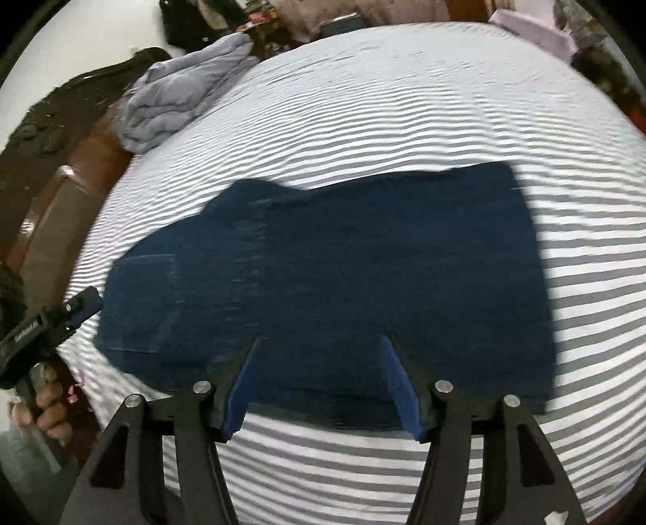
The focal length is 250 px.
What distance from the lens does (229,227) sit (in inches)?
10.60

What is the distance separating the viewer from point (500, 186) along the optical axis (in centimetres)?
16.7

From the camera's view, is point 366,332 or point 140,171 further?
point 140,171

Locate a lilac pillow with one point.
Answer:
(529, 24)

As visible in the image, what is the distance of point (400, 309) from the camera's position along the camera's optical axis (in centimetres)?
16.6

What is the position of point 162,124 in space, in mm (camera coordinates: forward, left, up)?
(751, 682, 637)

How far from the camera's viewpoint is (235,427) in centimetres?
6.5

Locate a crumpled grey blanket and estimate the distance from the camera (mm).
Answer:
[174, 96], 662 mm

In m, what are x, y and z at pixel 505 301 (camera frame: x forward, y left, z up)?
(0.136, -0.128, -0.019)

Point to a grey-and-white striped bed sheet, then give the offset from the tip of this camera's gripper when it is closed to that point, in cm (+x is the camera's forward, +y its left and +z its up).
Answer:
(403,101), offset (15.9, -12.1, 29.2)

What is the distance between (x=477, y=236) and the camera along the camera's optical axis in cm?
16.1

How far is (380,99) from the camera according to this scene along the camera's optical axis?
30.9 cm

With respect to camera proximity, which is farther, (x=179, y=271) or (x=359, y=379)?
(x=179, y=271)

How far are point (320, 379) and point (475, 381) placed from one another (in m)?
0.108

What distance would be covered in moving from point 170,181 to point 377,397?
59.8cm

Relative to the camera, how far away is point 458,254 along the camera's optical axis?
0.163 meters

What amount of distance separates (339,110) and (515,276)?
342mm

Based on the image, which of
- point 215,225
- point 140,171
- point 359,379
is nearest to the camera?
point 359,379

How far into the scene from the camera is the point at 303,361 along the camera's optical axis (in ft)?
0.581

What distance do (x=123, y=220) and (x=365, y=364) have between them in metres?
0.770
